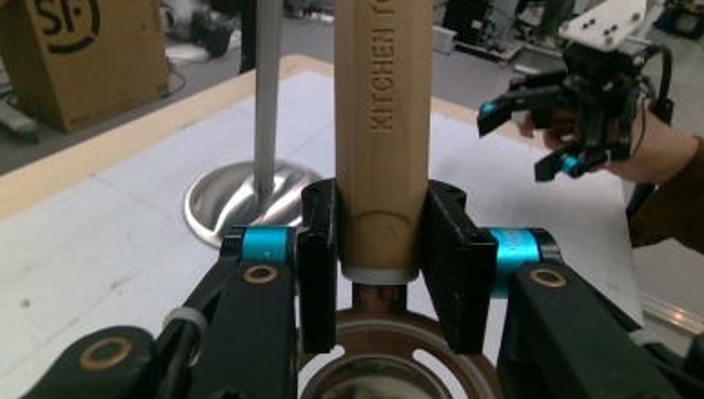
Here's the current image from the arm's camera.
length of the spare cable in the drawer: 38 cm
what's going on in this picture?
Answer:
a black two-jawed gripper holds a wooden-handled kitchen tool over a white table, with a metal stand behind it and a person's hand with another black device on the right.
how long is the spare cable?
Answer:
38 cm
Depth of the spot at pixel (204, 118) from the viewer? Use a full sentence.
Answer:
Along the camera's viewing axis, the spot at pixel (204, 118) is 495 mm out.
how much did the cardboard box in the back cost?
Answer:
can't tell its price from a photo.
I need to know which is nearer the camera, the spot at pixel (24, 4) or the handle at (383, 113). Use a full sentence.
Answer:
Between the spot at pixel (24, 4) and the handle at (383, 113), the one that comes first in depth is the handle at (383, 113).
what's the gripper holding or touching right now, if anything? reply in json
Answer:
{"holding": "wooden handle of a kitchen tool"}
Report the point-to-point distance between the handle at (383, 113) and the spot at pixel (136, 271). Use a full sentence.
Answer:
From the handle at (383, 113) to the spot at pixel (136, 271) it is 283 mm.
